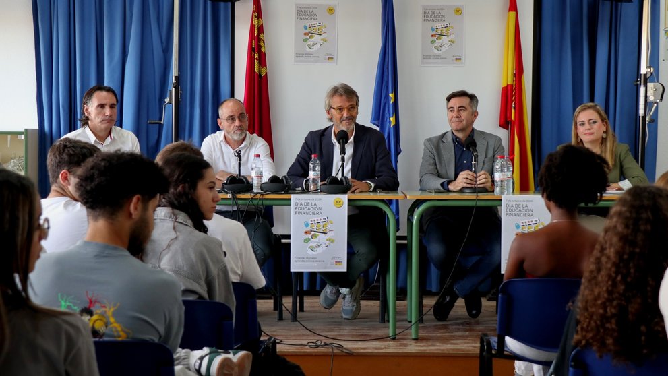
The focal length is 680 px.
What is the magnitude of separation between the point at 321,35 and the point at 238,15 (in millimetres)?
620

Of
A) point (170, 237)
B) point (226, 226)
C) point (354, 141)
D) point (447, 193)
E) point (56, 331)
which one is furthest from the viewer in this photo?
point (354, 141)

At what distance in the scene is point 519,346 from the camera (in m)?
2.25

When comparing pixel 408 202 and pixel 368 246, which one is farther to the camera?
pixel 408 202

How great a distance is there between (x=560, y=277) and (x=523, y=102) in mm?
2929

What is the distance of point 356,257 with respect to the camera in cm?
387

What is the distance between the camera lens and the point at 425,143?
439 cm

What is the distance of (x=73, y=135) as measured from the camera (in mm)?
4367

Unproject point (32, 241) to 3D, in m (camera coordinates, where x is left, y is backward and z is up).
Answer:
(0.49, -1.10, -0.09)

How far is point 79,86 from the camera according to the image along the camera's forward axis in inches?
190

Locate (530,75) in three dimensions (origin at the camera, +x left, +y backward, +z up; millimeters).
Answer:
(-1415, -4875, 812)

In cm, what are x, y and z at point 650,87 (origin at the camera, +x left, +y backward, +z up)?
(-207, -443, 66)

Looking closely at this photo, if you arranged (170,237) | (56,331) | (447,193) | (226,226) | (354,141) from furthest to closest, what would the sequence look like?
1. (354,141)
2. (447,193)
3. (226,226)
4. (170,237)
5. (56,331)

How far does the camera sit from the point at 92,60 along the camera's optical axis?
15.9ft

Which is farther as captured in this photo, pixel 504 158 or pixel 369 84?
pixel 369 84

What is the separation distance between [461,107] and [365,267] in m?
1.21

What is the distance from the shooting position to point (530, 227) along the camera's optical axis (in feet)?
11.1

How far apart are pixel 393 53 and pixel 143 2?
184 centimetres

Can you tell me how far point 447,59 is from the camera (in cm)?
495

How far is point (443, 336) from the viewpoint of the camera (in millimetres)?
3535

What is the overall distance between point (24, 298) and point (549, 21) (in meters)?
4.52

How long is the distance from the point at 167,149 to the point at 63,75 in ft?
8.55

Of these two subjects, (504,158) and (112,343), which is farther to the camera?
(504,158)
